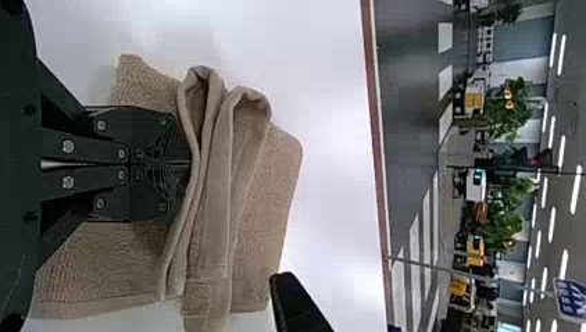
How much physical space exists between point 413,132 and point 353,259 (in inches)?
158.79

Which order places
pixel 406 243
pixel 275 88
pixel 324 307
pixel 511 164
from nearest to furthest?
pixel 275 88, pixel 324 307, pixel 406 243, pixel 511 164

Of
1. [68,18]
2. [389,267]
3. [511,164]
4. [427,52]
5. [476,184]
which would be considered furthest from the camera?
[476,184]

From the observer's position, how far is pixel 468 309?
7.264m

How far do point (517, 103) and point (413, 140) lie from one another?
557.9 cm

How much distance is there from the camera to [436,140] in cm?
575.4

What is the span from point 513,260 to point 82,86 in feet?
38.924

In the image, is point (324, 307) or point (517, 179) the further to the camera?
point (517, 179)

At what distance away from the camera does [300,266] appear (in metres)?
0.430

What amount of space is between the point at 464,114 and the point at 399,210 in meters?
5.063

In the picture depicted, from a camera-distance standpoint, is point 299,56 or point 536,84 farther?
point 536,84

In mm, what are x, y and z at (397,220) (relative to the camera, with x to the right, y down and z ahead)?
(1323, 683, 3793)

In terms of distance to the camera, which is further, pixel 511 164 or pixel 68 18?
pixel 511 164

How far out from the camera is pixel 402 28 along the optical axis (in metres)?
3.652

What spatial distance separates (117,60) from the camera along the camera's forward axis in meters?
0.212

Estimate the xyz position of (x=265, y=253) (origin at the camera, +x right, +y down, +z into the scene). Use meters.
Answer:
(-0.031, 0.101, 0.348)

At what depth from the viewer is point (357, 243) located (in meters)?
0.601

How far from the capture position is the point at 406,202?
404.3cm

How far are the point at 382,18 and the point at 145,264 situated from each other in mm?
3425

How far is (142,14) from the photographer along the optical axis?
0.736 ft

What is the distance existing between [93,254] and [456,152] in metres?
7.877

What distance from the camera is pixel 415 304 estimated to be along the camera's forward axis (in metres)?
4.814

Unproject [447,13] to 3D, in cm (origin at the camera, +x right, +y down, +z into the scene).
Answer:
(320.9, -317.0, 615.1)
